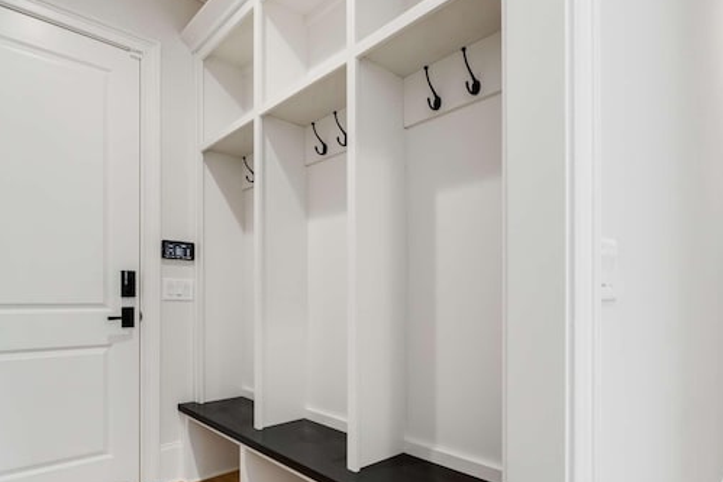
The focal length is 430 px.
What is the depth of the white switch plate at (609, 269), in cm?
96.5
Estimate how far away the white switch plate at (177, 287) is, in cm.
244.4
